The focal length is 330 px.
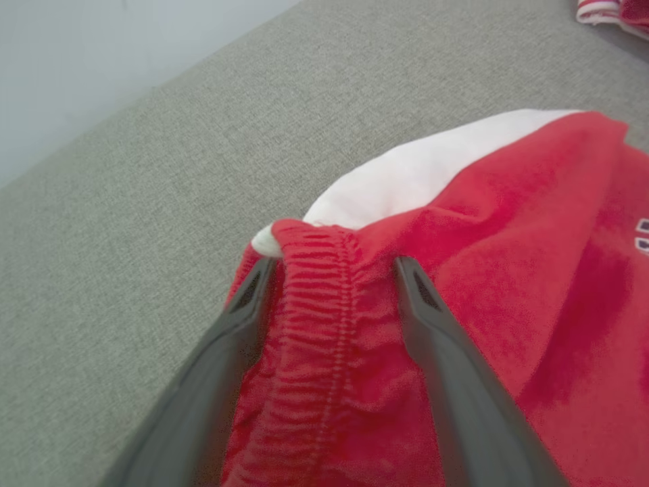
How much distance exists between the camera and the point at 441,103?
0.18 meters

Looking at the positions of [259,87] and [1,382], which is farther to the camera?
[259,87]

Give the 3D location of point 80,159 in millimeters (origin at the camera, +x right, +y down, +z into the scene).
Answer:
(-157, -54, 210)

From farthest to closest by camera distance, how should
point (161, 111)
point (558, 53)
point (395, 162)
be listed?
point (161, 111) → point (558, 53) → point (395, 162)

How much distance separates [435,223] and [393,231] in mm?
16

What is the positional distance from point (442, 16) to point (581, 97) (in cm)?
10.4

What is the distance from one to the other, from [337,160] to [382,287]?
9.0cm

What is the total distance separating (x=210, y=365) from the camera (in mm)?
69

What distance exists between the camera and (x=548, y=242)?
100 mm

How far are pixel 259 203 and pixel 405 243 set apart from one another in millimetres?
85

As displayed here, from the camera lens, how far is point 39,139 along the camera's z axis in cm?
35.1

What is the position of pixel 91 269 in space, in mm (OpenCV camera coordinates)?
(-117, 13, 163)

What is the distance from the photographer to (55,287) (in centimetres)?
16.2

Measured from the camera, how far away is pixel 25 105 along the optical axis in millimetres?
324

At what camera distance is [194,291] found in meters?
0.15

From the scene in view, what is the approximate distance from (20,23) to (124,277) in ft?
0.98

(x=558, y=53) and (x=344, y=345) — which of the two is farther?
(x=558, y=53)

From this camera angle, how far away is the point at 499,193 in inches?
4.54

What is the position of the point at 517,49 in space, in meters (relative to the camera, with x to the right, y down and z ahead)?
(0.115, -0.116, 0.191)

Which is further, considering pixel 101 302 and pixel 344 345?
pixel 101 302

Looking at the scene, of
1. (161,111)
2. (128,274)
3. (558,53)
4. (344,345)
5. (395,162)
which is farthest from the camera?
(161,111)

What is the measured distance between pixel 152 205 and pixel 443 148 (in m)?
0.15

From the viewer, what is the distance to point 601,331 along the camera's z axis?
100 mm
